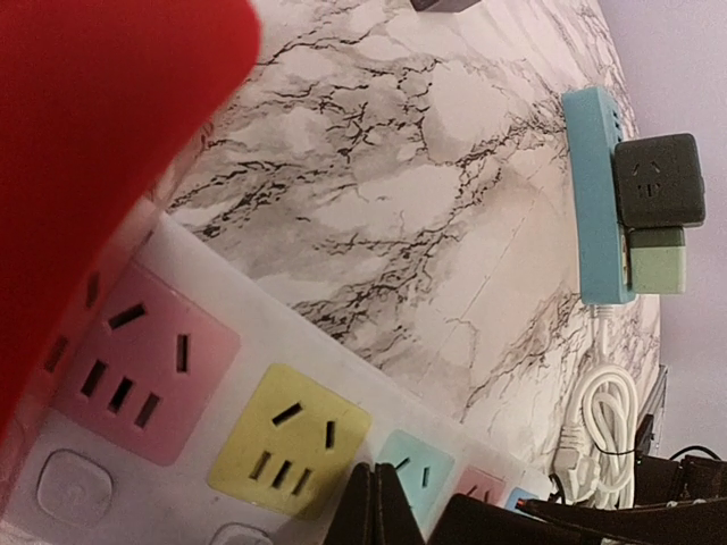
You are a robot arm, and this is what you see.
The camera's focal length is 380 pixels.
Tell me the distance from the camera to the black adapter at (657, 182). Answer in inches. About 7.4 inches.
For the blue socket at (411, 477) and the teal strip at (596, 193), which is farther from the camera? The teal strip.
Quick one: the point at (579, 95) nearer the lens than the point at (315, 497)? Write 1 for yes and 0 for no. 0
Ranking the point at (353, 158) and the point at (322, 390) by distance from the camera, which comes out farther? The point at (353, 158).
